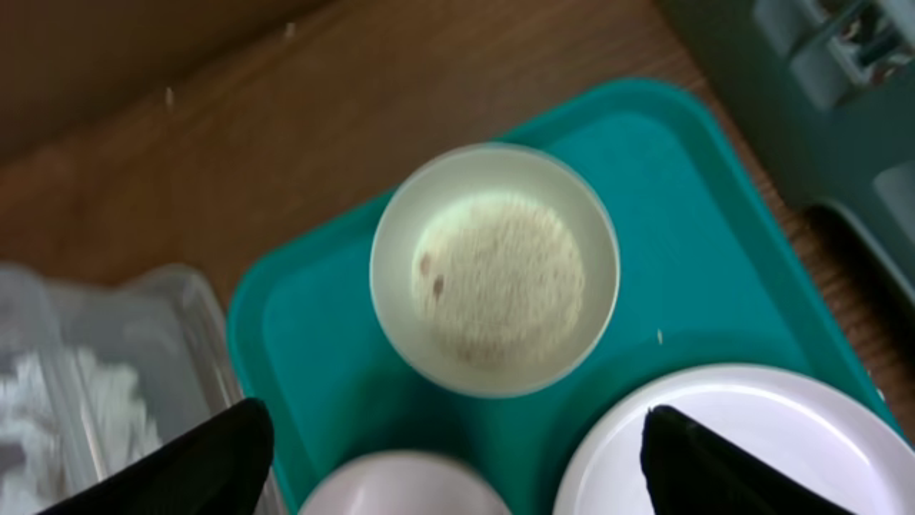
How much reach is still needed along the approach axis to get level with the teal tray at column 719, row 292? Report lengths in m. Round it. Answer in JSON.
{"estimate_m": 0.15}
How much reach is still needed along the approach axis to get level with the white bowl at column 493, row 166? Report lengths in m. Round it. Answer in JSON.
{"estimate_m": 0.16}
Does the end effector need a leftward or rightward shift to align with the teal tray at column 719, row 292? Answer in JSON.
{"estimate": "right"}
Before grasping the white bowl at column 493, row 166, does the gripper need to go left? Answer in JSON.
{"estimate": false}
